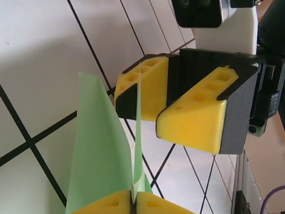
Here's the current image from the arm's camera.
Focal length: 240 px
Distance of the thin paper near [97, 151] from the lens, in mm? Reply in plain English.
From the viewpoint of this photo, the thin paper near [97, 151] is 167 millimeters away.
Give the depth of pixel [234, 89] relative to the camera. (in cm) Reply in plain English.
The camera sees pixel [234, 89] at a depth of 14 centimeters.
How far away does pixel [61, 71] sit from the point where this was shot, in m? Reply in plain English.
From the viewpoint of this photo, pixel [61, 71] is 0.18 meters away.
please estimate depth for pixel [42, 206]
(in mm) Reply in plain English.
From the viewpoint of this photo, pixel [42, 206] is 132 millimeters away.
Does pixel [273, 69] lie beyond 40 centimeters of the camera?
No
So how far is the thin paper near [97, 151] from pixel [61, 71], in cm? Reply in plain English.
The distance from the thin paper near [97, 151] to pixel [61, 71] is 6 centimeters.
